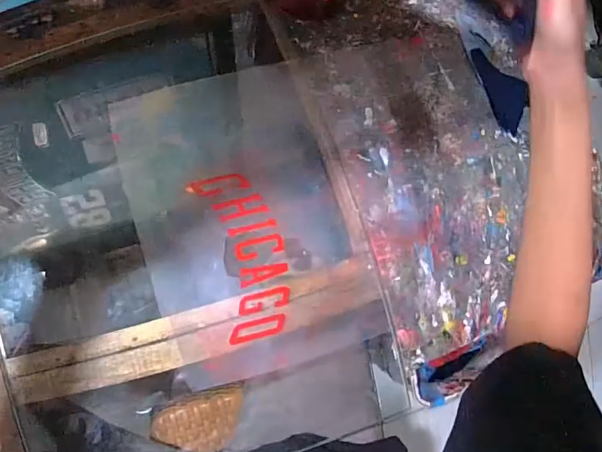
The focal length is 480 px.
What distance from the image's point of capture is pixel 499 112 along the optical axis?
567 mm

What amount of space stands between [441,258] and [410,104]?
6.97 inches

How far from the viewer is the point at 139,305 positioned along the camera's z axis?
1.435 ft

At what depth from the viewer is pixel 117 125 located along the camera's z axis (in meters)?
0.639

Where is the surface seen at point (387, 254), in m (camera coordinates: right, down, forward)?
(0.093, 0.029, 0.499)

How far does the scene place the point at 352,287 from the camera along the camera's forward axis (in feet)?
1.604

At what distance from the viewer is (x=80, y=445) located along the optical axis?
1.307 feet

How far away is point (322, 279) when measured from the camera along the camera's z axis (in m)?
0.492

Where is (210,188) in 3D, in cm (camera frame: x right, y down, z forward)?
(-9.0, -3.8, 46.8)

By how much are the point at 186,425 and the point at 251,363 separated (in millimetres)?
232

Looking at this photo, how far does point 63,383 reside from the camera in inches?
16.03

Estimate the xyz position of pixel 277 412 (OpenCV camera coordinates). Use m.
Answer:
(-0.019, 0.218, 0.535)

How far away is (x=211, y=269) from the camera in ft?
1.496

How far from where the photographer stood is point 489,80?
57.3 cm
